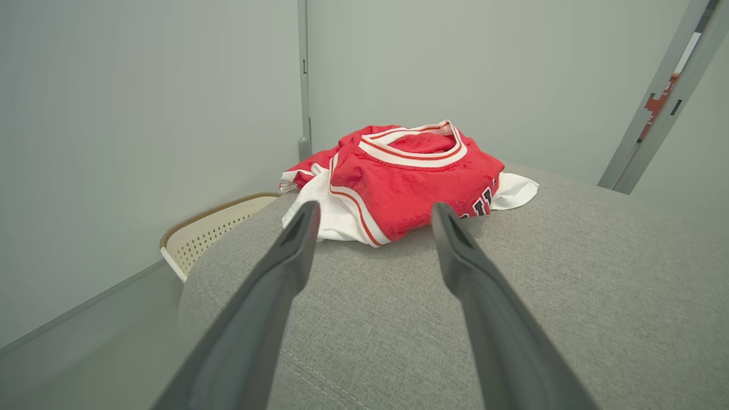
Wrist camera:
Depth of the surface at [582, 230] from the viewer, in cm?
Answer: 31.8 cm
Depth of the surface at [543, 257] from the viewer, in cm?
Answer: 28.1 cm
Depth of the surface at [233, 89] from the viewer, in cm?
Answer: 61.4 cm
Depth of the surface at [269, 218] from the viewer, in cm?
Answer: 33.7 cm
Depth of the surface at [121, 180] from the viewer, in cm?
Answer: 48.3 cm
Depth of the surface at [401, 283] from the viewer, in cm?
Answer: 25.3 cm
